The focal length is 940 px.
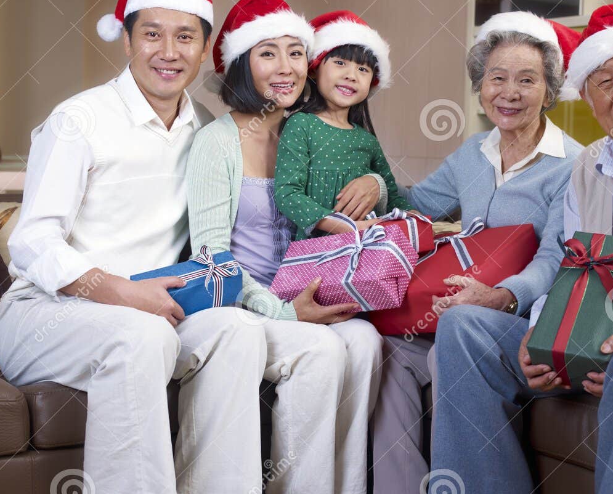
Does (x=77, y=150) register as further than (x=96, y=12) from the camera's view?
No

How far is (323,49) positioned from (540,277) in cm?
84

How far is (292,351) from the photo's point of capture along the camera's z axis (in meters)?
2.05

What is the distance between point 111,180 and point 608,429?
119 centimetres

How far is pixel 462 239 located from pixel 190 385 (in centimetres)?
70

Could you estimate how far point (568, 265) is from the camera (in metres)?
1.85

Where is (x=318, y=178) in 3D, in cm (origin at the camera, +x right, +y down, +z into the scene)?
(3, -17, 232)

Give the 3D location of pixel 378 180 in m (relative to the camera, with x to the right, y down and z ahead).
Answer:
(0.18, -0.17, 2.38)

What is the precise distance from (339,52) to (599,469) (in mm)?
1258

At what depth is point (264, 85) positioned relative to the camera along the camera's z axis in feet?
7.76

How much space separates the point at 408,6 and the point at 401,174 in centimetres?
74

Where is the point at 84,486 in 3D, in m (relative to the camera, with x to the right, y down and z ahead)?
(-0.43, 0.47, 1.87)

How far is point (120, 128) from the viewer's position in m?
2.19

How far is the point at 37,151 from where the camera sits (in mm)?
2124

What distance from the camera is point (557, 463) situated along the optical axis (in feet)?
6.17

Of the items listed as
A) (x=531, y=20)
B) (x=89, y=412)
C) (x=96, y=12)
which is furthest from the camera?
(x=96, y=12)

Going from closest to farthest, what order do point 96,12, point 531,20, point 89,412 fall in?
1. point 89,412
2. point 531,20
3. point 96,12

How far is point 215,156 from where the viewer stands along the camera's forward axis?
2233 mm

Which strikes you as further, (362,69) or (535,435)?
(362,69)

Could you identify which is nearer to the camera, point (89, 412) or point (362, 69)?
point (89, 412)

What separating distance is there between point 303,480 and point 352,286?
43 centimetres

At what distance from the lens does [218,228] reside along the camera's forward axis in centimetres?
218

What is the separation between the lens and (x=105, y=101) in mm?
2203
